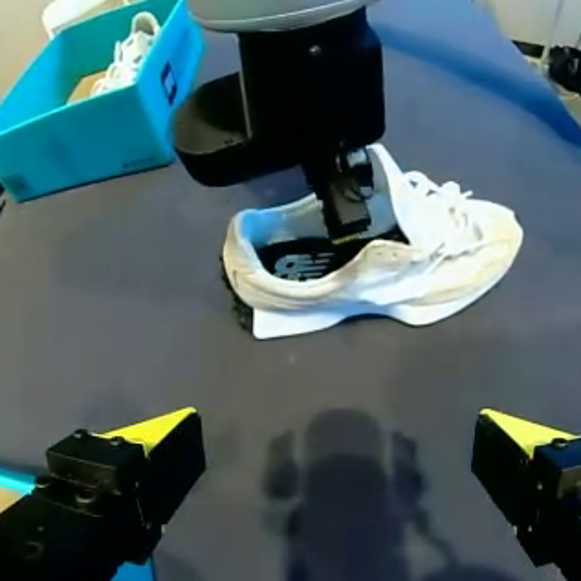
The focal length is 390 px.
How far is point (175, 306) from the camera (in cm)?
37.8
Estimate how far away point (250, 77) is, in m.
0.156
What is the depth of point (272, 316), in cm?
34.0
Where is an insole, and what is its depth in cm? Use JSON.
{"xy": [301, 259], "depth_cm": 35.4}
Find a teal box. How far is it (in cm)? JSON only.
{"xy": [44, 142], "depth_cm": 38.8}
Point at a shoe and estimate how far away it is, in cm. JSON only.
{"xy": [437, 250], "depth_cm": 30.6}
